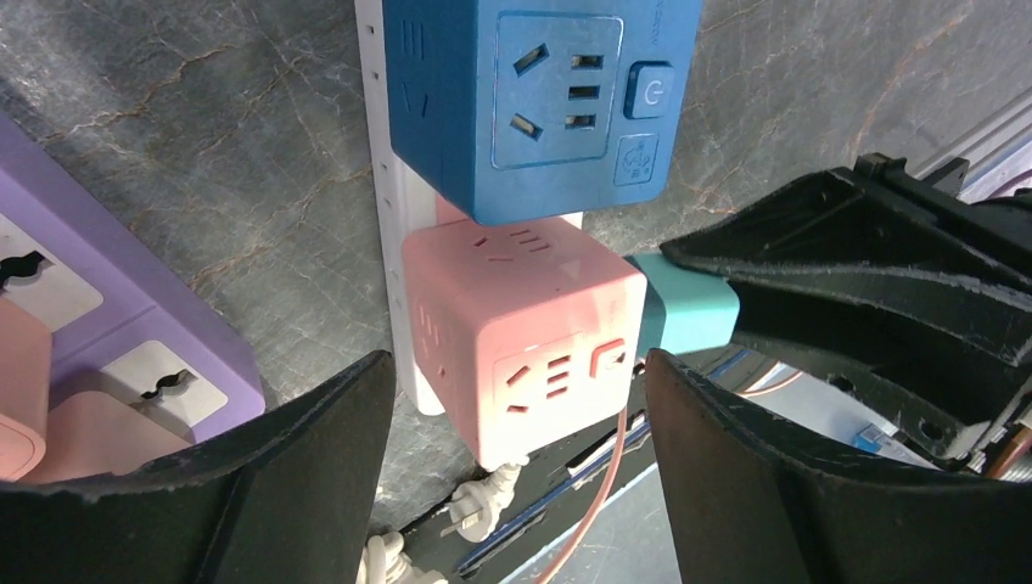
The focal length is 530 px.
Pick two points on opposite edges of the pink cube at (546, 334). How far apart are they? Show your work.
Physical size ≈ 7.3 cm
Edge pixels: (416, 353), (639, 322)
Size in the image = √((639 - 416)² + (353 - 322)²) = 225 px
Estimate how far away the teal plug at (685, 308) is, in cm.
20.8
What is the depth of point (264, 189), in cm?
17.6
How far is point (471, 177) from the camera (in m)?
0.111
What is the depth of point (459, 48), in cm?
10.2
